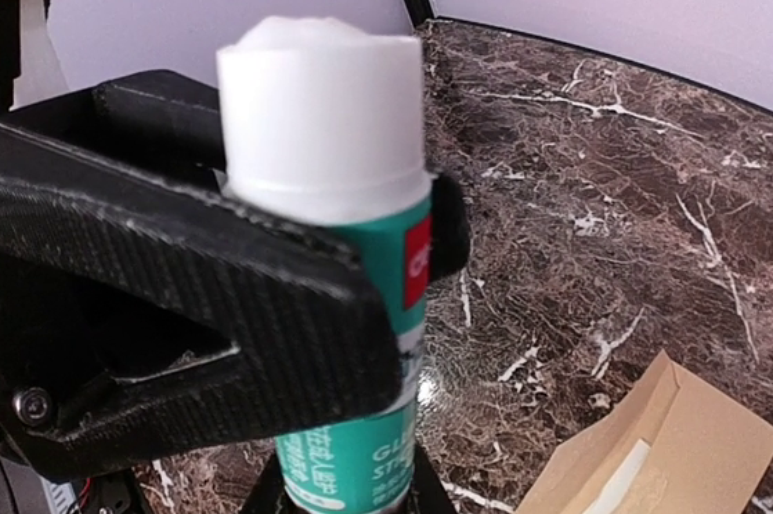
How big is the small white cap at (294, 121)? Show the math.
True size ~ 2.0 cm
Edge pixels: (223, 126), (421, 114)
Apparent size = sqrt((421 - 223)**2 + (126 - 114)**2) = 198 px
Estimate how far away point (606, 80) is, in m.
0.477
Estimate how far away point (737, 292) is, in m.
0.287
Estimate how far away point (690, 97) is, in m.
0.415
